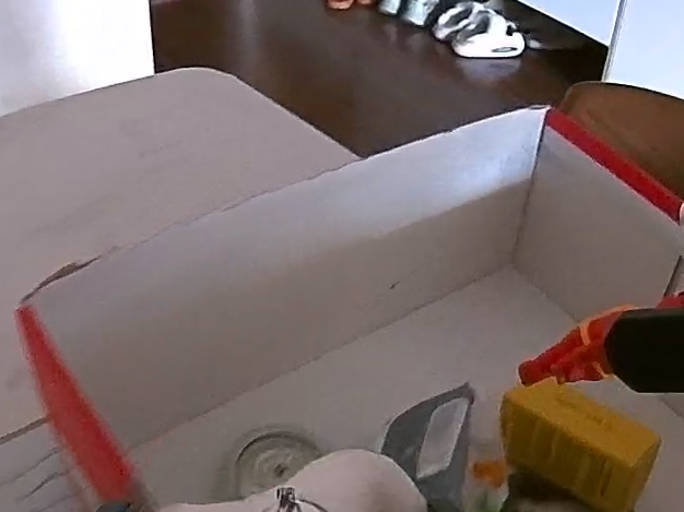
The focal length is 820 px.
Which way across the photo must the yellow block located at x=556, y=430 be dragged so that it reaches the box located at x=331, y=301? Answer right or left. left
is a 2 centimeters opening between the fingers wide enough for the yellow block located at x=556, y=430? No.
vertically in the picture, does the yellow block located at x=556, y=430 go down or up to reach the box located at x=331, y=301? up
